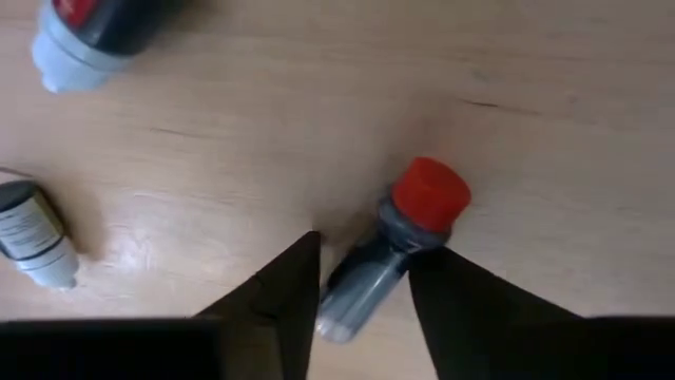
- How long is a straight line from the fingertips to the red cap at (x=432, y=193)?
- approx 3.7 centimetres
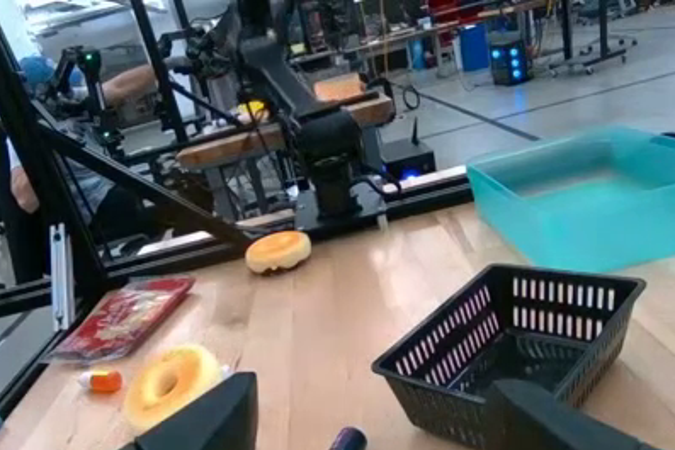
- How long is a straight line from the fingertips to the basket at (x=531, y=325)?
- approx 34.1 centimetres
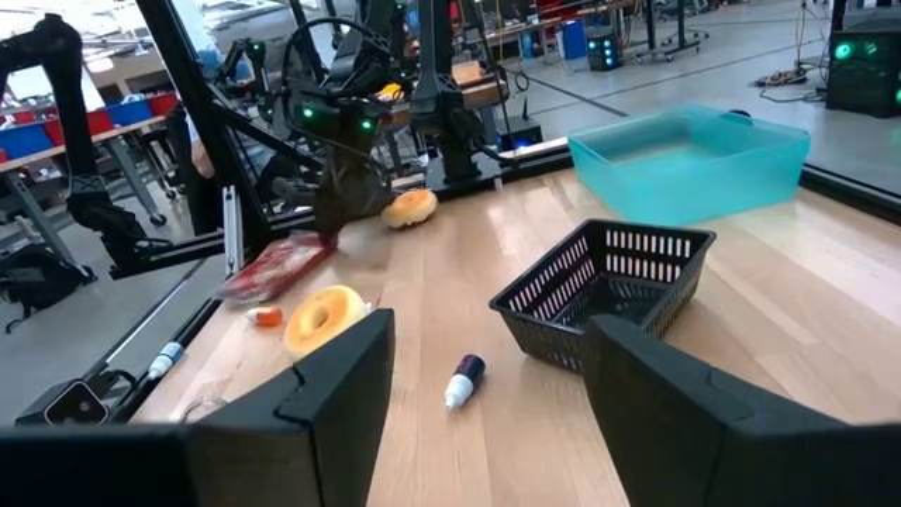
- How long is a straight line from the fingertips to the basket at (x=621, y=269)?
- approx 34.1 centimetres
